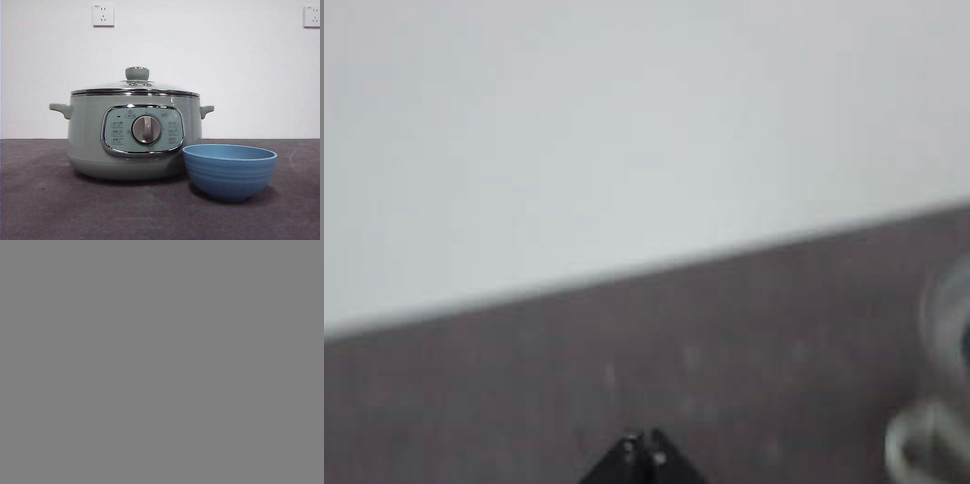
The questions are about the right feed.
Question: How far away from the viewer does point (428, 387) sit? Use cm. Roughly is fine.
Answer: Depth: 67 cm.

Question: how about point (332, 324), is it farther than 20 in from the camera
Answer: Yes.

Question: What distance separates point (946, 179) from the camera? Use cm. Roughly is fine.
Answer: Close to 87 cm.

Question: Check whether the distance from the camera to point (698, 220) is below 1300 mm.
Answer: Yes.

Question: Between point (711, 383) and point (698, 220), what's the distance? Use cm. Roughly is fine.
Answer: It comes to 27 cm.

